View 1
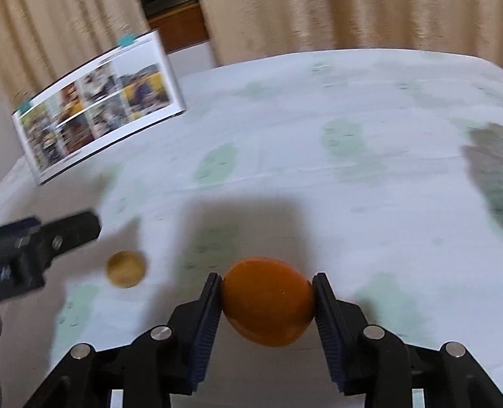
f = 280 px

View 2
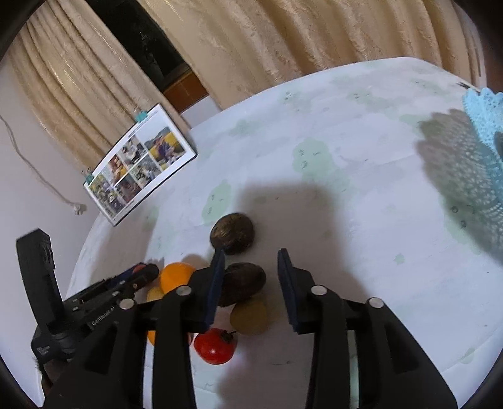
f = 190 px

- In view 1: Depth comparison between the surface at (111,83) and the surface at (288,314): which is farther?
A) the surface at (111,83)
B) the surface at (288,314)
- A)
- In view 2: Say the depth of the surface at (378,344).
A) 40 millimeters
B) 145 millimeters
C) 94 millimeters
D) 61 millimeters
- A)
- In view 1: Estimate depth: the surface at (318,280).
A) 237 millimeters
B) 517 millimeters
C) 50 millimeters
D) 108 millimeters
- D)
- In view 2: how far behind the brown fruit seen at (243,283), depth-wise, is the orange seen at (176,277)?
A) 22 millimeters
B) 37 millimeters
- B)
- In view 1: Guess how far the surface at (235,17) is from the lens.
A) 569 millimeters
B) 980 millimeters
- A)
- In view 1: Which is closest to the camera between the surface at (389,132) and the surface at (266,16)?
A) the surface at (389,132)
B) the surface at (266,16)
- A)
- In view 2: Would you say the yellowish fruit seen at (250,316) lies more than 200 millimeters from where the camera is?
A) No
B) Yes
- A)
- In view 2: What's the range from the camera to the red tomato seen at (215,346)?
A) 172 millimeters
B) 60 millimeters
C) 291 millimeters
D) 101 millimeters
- D)
